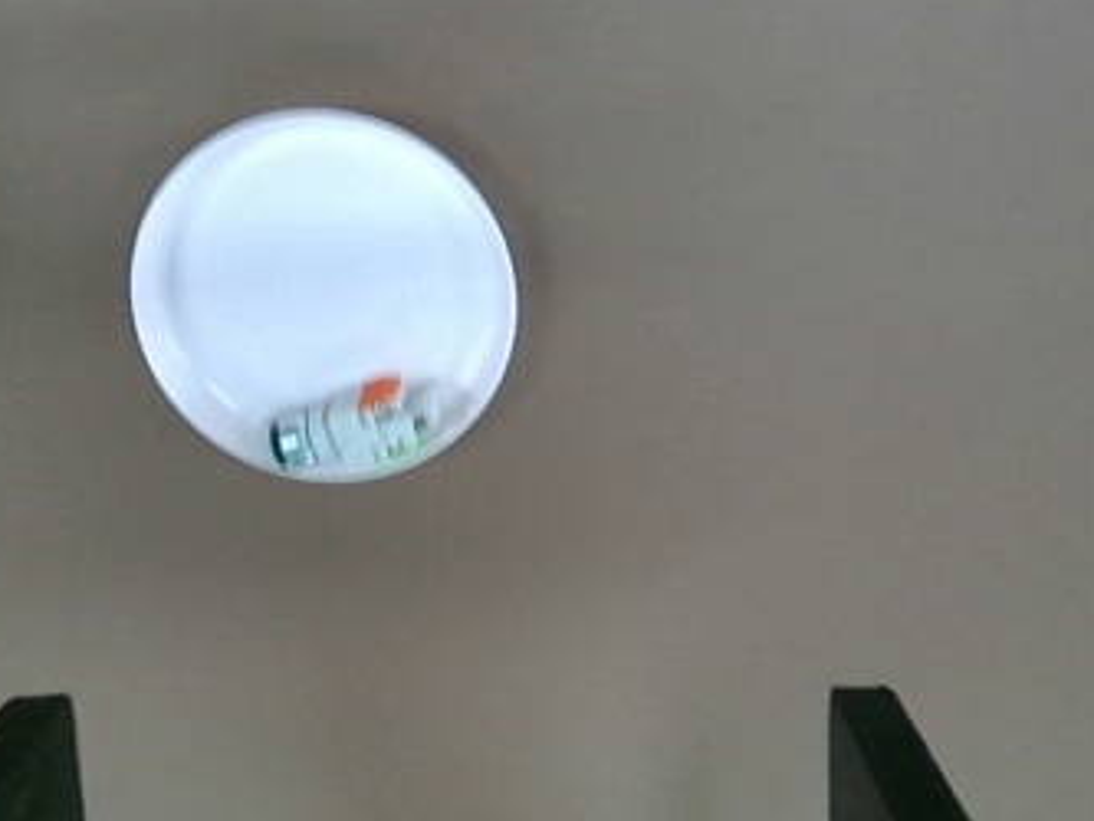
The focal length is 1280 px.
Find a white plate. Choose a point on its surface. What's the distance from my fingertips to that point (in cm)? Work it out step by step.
Where the fingertips would meet: pixel (455, 714), depth ~ 16.4 cm
White plate: pixel (317, 254), depth ~ 61.4 cm
Ahead = object depth - fingertip depth = 61.4 - 16.4 = 45.0 cm
Right of the fingertips ~ -9.6 cm
Down from the fingertips ~ -5.8 cm
Straight-line distance = sqrt(ahead**2 + right**2 + down**2) = sqrt(45.0**2 + (-9.6)**2 + (-5.8)**2) = 46.4 cm
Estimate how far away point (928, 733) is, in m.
0.686
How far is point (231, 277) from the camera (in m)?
0.617
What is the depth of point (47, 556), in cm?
67.2
